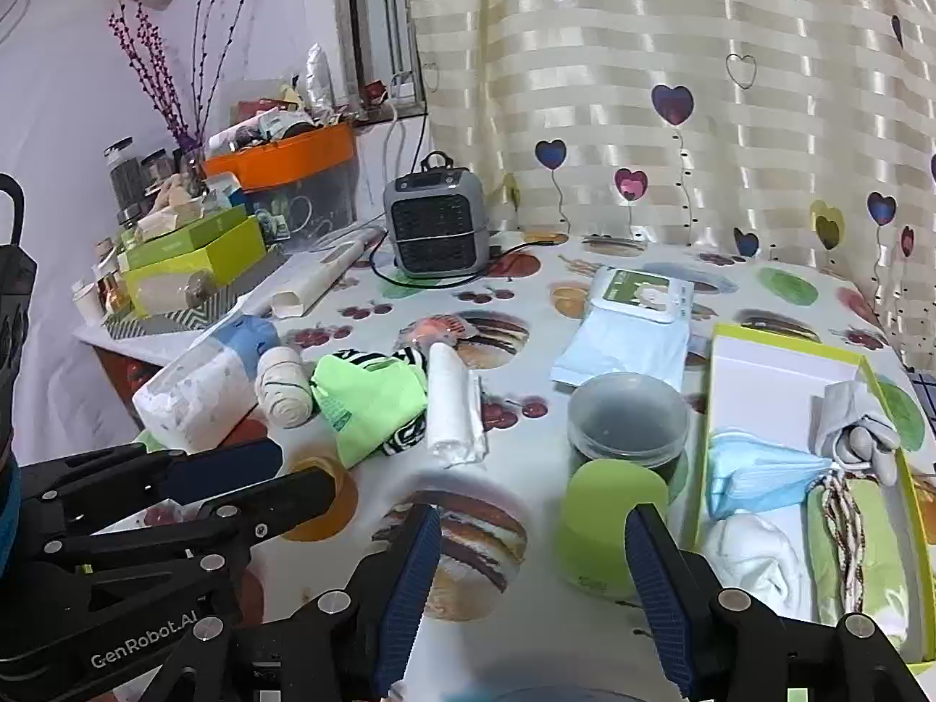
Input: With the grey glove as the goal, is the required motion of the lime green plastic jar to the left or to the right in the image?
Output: right
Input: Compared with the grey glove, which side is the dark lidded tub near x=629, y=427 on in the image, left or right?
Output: left
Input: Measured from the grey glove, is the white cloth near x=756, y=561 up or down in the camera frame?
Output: down
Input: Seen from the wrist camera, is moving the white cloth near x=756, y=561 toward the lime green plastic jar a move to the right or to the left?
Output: left
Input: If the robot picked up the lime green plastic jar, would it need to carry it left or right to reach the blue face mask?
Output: right
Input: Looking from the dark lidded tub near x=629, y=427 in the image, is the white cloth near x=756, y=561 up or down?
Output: down
